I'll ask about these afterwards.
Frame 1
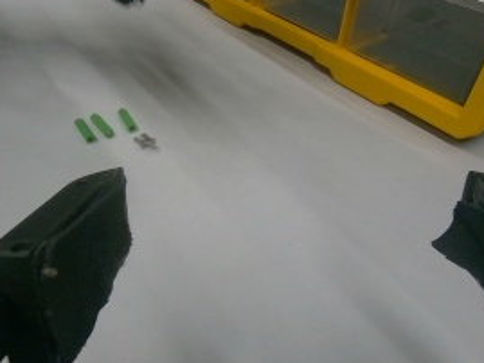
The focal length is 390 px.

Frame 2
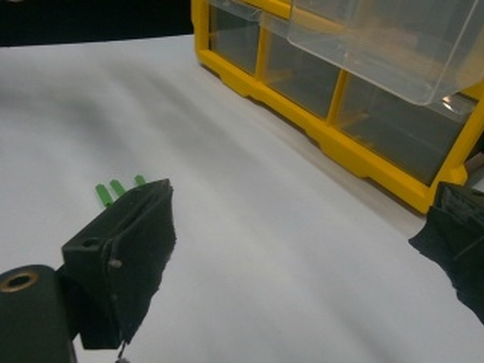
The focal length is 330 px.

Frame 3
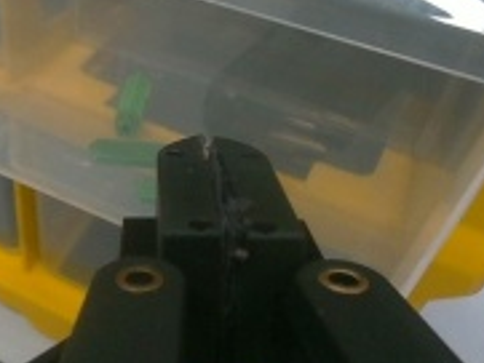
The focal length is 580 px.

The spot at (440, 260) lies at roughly 14 centimeters from the camera.
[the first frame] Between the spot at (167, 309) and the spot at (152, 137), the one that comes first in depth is the spot at (167, 309).
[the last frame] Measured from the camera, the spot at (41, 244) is 22 centimeters away.
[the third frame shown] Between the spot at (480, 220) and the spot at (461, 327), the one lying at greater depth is the spot at (461, 327).
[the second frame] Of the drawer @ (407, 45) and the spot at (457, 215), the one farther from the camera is the drawer @ (407, 45).
